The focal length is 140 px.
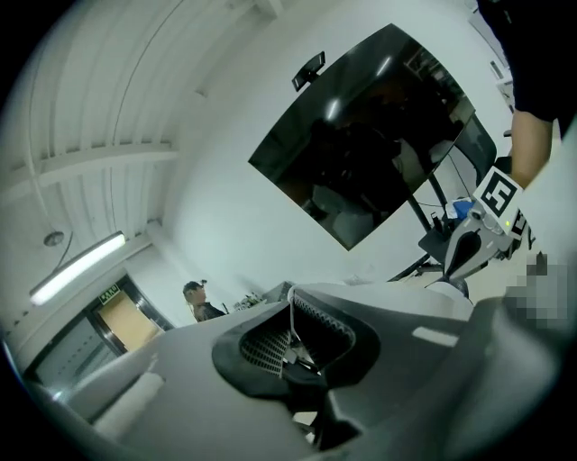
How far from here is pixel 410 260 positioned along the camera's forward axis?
104.9 cm

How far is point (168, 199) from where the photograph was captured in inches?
56.85

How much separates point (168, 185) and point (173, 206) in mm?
292

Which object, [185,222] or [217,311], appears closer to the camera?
[217,311]

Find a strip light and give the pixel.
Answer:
[77, 267]

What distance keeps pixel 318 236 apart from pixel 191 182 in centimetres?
144.2

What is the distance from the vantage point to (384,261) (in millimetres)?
1117

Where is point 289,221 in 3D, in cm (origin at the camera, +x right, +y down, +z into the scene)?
(-0.5, -3.9, 117.8)

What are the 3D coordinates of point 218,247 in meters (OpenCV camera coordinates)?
(-0.860, 0.249, 1.509)

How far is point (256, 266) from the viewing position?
1472 mm

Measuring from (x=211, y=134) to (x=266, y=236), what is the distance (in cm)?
110.3

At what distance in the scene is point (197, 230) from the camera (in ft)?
4.927

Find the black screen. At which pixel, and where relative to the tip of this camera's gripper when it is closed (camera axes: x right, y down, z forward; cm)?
(380, 135), offset (37.4, -44.2, 34.3)

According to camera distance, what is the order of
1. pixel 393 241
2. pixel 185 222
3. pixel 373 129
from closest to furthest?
pixel 373 129 < pixel 393 241 < pixel 185 222

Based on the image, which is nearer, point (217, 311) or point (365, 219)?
point (365, 219)

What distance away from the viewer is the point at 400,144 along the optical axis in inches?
17.39

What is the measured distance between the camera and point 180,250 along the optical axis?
1770 mm

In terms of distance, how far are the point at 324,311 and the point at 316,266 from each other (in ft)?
4.236

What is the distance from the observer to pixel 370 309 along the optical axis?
0.201 ft
